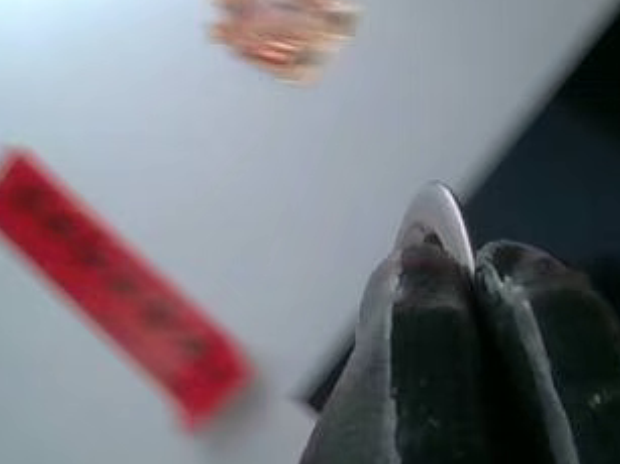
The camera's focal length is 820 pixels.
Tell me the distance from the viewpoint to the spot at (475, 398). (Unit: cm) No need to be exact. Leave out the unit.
6

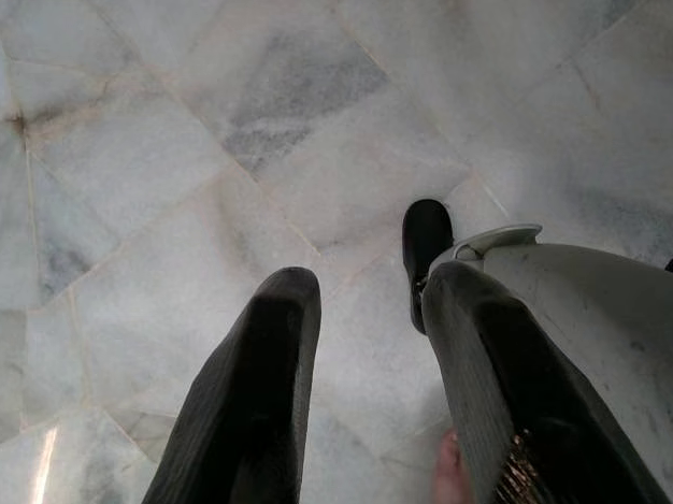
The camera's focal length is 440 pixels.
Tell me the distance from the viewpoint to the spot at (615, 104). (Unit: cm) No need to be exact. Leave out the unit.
61

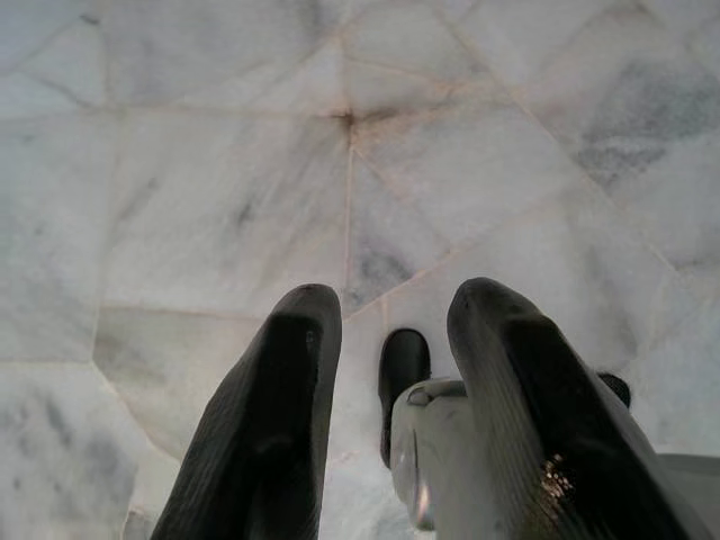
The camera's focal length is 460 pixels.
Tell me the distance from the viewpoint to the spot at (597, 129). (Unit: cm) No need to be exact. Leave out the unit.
71

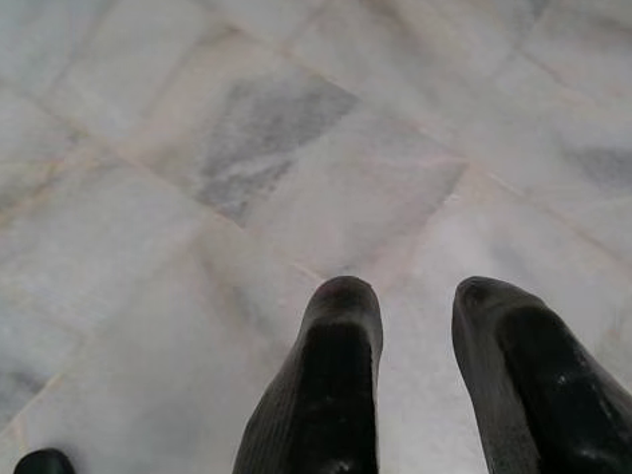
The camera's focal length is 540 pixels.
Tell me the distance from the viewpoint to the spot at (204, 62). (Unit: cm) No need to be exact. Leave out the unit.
84

